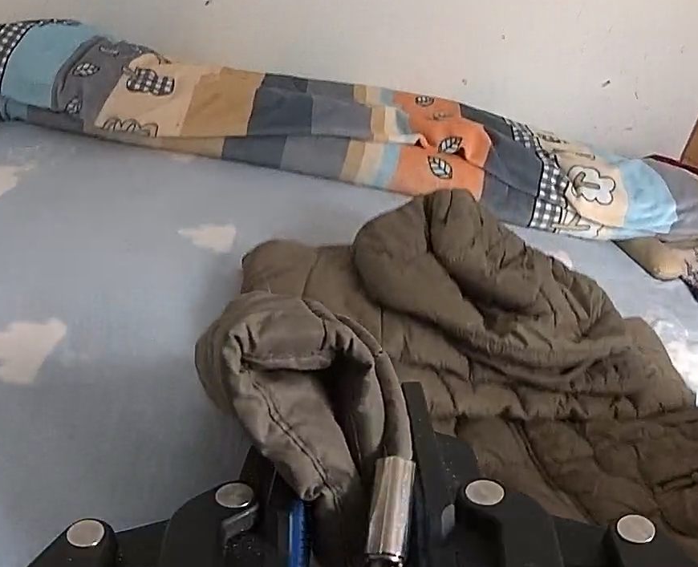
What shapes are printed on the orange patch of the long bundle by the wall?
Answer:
Leaf shapes
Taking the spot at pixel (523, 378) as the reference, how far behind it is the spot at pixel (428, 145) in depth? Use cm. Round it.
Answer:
Approx. 55 cm.
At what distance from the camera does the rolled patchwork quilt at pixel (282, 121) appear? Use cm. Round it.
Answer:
Approx. 88 cm.
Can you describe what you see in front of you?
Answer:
My black gripper is at a bunched-up brown quilted item on a pale blue sheet with whitish patches, and a long colourful patterned bundle lies along a white wall behind it.
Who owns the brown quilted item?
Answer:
I can't tell who owns it from a photo.
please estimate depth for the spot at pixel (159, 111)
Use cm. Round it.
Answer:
Approx. 83 cm.
